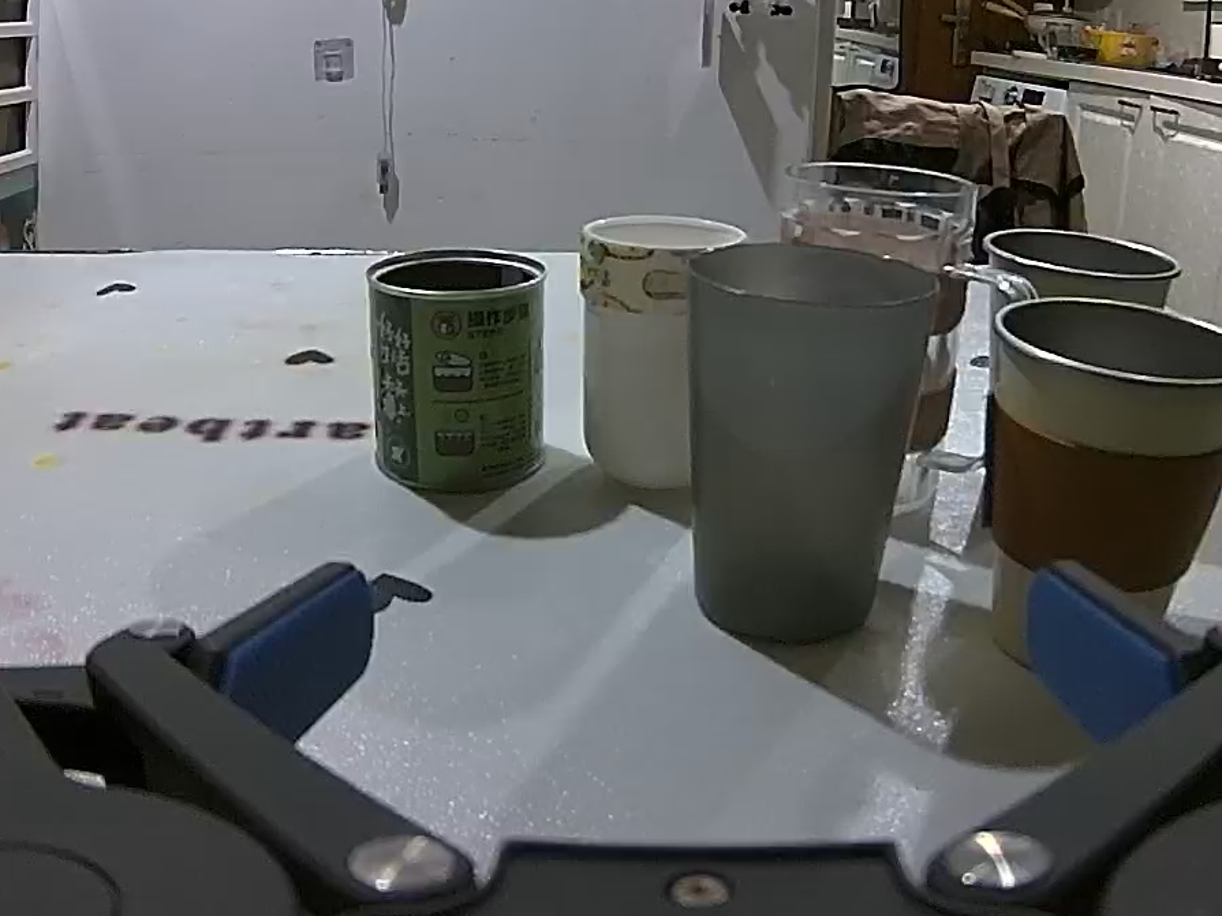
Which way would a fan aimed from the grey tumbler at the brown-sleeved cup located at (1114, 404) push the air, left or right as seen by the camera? right
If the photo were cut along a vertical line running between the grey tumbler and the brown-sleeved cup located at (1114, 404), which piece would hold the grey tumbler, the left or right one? left
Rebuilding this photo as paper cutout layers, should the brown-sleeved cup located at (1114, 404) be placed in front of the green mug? yes
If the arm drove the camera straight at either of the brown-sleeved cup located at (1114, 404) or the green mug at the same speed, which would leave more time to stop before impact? the green mug
